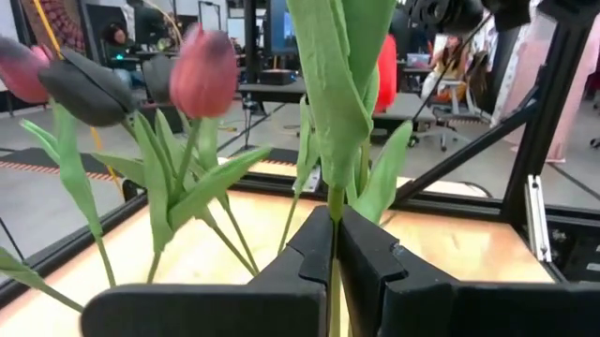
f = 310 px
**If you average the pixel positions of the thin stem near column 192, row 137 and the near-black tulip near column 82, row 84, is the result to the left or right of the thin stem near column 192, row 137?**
Left.

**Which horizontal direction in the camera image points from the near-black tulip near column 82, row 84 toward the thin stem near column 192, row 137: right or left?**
Right.

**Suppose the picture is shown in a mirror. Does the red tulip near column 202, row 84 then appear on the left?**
No.

